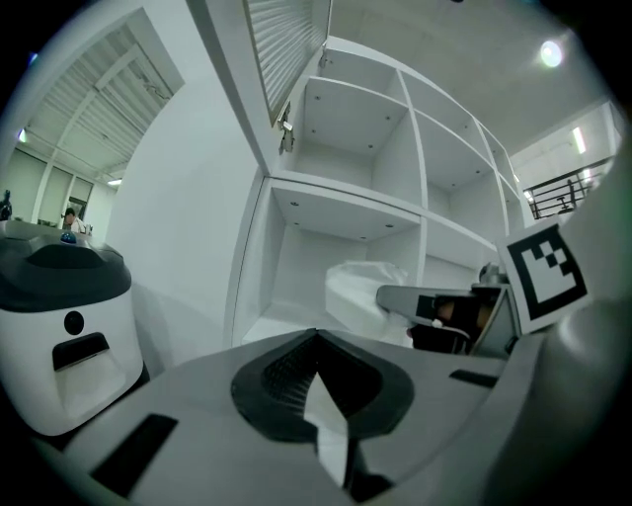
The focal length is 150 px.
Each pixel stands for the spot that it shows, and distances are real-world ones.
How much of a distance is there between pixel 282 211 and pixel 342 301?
22.9cm

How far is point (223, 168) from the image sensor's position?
0.484 meters

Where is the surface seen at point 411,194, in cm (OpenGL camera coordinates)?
(19.9, 12.4, -26.7)

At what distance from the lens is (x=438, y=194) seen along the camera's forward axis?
1.716 feet

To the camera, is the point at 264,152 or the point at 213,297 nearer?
the point at 264,152

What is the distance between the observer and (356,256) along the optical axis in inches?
18.31

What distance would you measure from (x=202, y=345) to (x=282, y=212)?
57.7 centimetres

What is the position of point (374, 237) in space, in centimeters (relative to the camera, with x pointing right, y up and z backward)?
(15.8, 4.3, -38.2)

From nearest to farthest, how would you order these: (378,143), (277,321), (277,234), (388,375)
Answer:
(388,375)
(277,321)
(277,234)
(378,143)

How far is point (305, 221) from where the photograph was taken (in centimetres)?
36.5

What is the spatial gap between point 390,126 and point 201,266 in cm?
77.5

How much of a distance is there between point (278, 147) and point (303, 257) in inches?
12.04

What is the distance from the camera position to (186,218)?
465 mm

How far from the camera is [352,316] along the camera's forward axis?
18.3cm

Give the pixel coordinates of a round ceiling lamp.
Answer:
(550,55)

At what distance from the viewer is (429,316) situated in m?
0.105

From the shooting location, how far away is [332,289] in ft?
0.640

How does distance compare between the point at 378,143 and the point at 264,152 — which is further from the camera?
the point at 378,143
